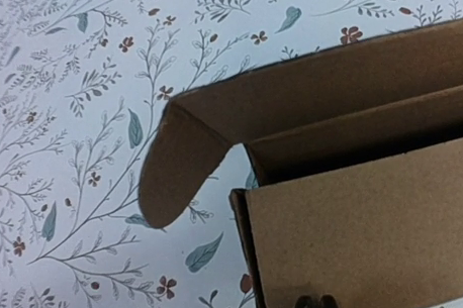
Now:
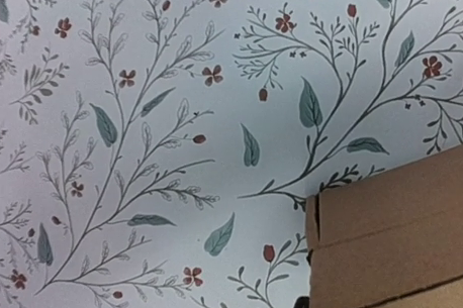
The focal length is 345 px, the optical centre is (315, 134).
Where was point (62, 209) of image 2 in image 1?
[76, 193]
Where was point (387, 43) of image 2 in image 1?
hidden
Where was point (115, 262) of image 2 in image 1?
[103, 253]
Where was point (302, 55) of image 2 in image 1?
hidden
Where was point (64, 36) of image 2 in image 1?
[125, 51]
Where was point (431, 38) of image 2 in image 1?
hidden
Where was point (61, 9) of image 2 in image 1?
[129, 29]
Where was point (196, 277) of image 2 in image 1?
[169, 289]
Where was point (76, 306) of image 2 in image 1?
[56, 285]
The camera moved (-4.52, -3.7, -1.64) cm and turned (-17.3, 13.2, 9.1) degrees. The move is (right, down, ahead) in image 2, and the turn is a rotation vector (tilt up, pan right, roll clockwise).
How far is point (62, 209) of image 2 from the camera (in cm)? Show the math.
Match in image 1: (76, 193)
Lens distortion: too large to triangulate
Depth by eye ~ 20.1 cm
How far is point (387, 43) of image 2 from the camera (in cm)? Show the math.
Match in image 1: hidden, so can't triangulate
Depth by eye ~ 22.3 cm
